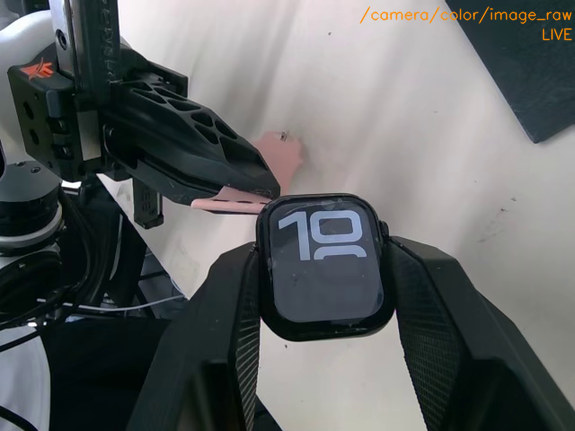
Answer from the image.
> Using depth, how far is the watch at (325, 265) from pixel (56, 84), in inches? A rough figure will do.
About 4 in
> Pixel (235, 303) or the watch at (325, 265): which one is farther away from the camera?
The watch at (325, 265)
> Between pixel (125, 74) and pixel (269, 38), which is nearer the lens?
Pixel (125, 74)
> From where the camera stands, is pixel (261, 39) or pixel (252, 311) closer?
Pixel (252, 311)
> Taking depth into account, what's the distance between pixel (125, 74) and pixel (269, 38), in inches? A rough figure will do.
About 6 in
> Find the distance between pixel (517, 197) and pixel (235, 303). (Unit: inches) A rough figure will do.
About 5 in
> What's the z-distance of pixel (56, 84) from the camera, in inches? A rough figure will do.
About 5 in
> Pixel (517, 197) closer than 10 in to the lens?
Yes
